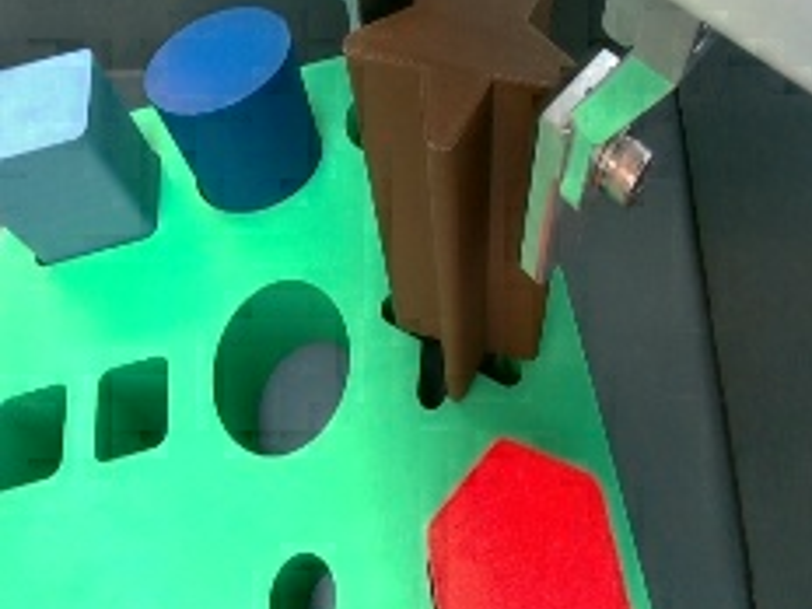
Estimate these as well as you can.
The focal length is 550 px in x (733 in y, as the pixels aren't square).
The dark blue cylinder at (232, 96) is approximately 48 millimeters in width.
The direct distance between the dark blue cylinder at (232, 96) and the board at (211, 533) works out to 114 millimeters.
Measured from the camera, the red hexagonal peg at (530, 568) is 131 millimeters away.
